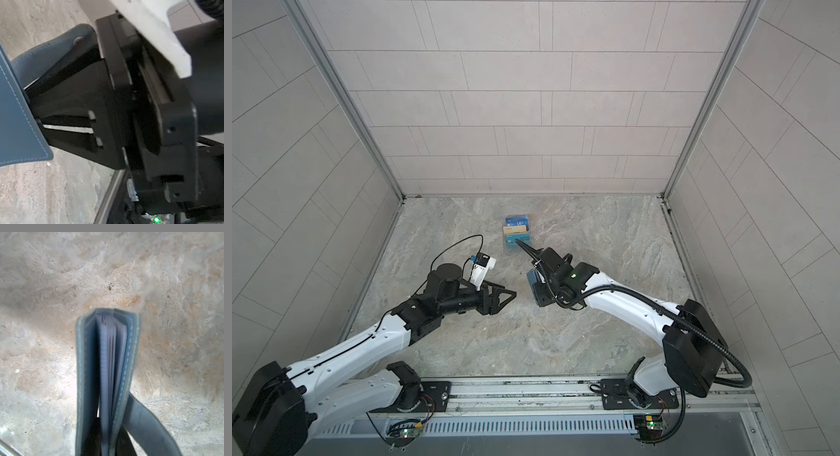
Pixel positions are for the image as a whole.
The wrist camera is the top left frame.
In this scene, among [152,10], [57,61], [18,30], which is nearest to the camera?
[152,10]

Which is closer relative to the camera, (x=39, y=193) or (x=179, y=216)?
(x=39, y=193)

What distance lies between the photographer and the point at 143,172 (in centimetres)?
16.6

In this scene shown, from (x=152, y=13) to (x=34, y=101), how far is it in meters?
0.081

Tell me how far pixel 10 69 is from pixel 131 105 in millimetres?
69

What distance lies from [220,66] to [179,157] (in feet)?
0.149

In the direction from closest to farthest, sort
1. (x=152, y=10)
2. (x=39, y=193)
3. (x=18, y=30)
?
(x=152, y=10), (x=39, y=193), (x=18, y=30)

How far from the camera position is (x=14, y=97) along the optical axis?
0.154 meters

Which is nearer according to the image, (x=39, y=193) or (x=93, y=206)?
(x=39, y=193)

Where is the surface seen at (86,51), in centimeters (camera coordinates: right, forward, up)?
(-1.5, 17.0, 3.5)

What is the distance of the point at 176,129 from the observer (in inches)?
5.25

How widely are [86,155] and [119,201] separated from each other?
0.296 meters

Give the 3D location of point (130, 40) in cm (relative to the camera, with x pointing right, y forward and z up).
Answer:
(0.9, 15.8, 3.6)

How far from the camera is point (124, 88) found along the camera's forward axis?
145mm

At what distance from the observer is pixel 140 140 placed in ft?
0.501

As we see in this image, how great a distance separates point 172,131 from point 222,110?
3.8cm

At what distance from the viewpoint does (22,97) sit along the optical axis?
15.5cm

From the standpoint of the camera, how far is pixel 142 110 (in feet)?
0.506

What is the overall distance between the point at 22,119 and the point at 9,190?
0.161m

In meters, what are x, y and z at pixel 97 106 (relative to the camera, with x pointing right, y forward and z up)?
(-0.008, 0.153, 0.002)

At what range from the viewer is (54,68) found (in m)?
0.176

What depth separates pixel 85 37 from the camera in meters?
0.177

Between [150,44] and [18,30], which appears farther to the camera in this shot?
[18,30]
